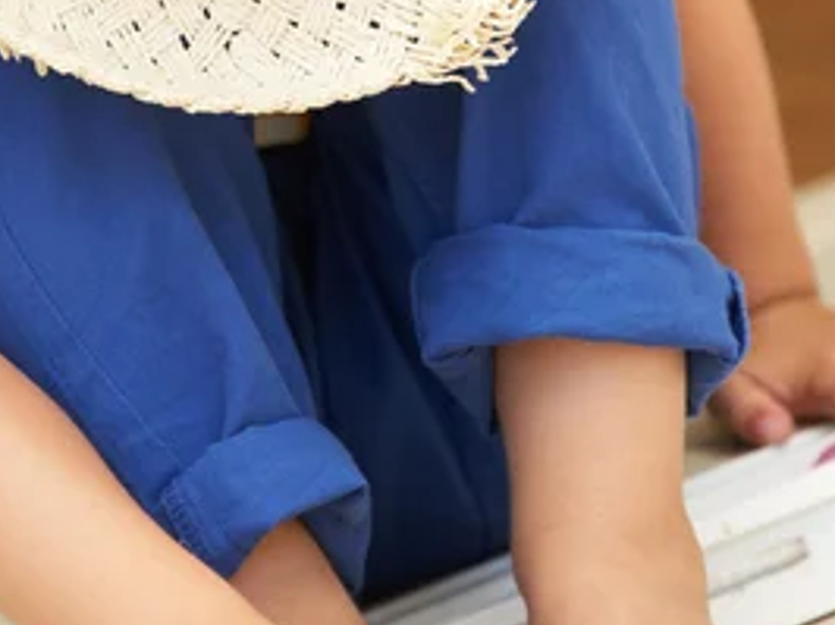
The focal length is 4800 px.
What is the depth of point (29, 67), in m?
1.469
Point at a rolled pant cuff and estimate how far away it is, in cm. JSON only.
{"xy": [576, 303], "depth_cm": 144.9}
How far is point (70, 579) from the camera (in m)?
1.409
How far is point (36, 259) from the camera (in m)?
1.452
